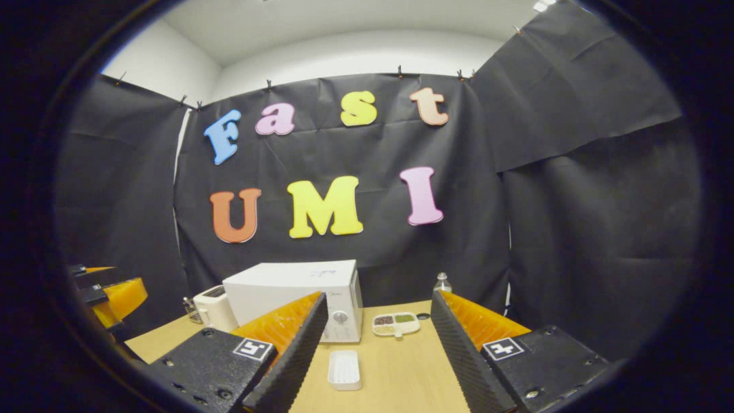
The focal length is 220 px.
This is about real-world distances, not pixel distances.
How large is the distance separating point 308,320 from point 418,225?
2.952ft

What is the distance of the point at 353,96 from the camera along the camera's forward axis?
41.57 inches

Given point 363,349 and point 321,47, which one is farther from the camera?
point 321,47

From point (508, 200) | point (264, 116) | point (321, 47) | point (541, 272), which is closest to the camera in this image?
point (541, 272)

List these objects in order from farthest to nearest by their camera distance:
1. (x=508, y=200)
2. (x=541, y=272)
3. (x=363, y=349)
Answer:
(x=508, y=200), (x=541, y=272), (x=363, y=349)

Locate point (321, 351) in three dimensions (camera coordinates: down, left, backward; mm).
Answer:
(489, 138, -497)

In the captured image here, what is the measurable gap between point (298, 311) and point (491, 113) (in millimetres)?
1224

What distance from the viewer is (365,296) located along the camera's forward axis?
945 millimetres

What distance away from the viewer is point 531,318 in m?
0.67

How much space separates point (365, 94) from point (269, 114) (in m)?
0.56

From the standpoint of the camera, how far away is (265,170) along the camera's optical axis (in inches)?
39.90

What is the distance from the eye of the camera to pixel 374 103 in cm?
105.3

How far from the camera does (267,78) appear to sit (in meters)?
1.22

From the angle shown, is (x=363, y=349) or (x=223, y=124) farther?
(x=223, y=124)

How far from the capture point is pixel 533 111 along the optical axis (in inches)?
24.60

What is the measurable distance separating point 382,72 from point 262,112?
0.77 metres

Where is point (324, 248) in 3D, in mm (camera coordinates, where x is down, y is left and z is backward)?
(223, 198, -979)

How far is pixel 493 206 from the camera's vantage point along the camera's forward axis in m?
0.91

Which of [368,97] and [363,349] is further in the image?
[368,97]

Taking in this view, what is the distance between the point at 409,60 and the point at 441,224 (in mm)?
1220

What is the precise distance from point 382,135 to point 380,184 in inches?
11.43

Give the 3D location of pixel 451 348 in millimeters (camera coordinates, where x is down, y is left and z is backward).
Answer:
(88, -46, -87)

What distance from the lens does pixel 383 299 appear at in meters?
0.94
